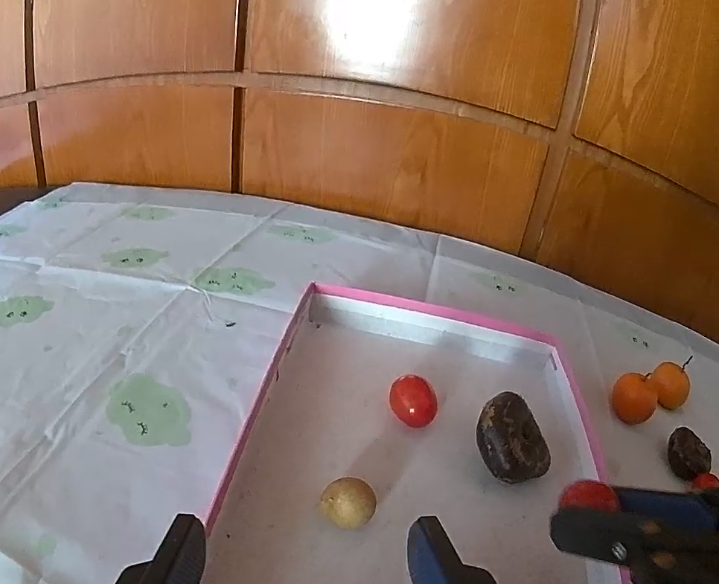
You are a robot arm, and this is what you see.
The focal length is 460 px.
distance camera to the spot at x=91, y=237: 429 mm.
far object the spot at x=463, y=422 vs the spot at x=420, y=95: The spot at x=420, y=95.
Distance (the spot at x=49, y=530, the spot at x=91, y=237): 353 mm.
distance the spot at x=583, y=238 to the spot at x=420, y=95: 255 mm.
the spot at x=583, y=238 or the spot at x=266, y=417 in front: The spot at x=266, y=417.
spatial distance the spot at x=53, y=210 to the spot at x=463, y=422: 556 mm.
